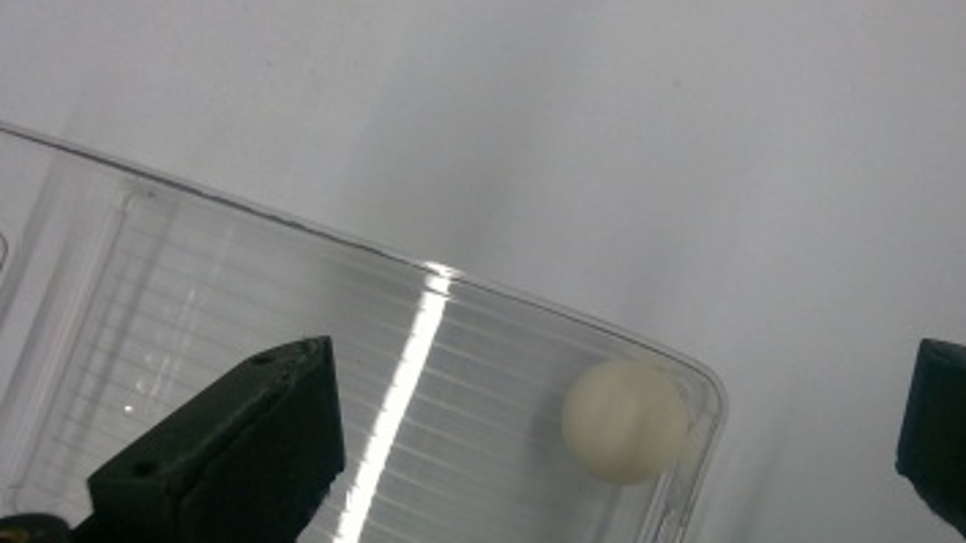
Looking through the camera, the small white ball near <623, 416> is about 22.0 cm away.
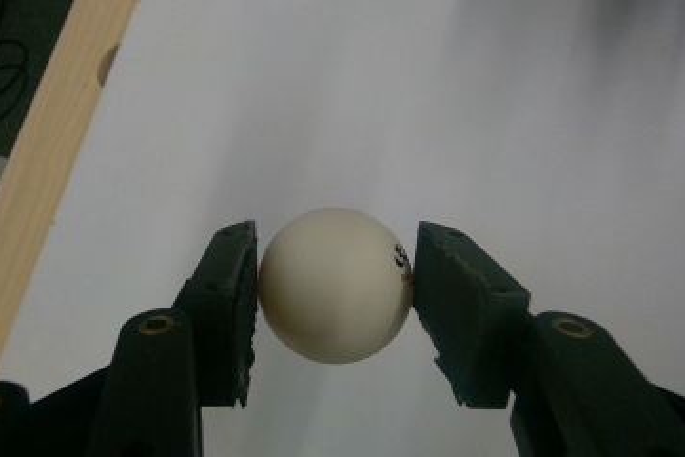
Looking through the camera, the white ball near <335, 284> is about 8.3 cm away.
